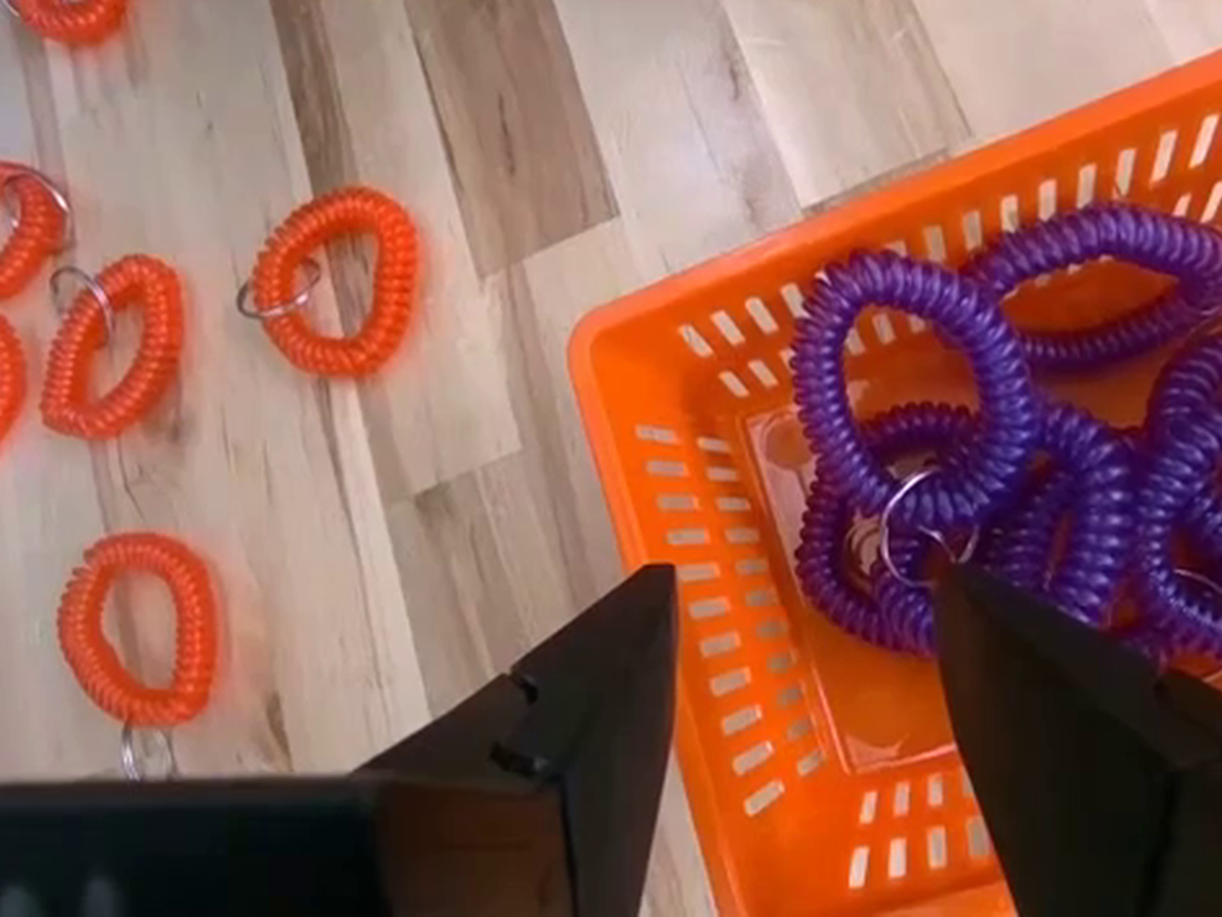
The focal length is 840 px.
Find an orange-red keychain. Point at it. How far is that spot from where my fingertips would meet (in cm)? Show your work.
Where the fingertips would meet: at (821, 594), depth ≈ 10.9 cm
Orange-red keychain: at (135, 283), depth ≈ 25.5 cm
Ahead = object depth - fingertip depth = 25.5 - 10.9 = 14.6 cm
Right of the fingertips ≈ -19.6 cm
Down from the fingertips ≈ -7.0 cm
Total distance = √(ahead² + right² + down²) = √(14.6² + (-19.6)² + (-7.0)²) = 25.4 cm
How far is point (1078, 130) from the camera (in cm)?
13.6
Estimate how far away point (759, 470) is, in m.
0.199
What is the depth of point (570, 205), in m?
0.226
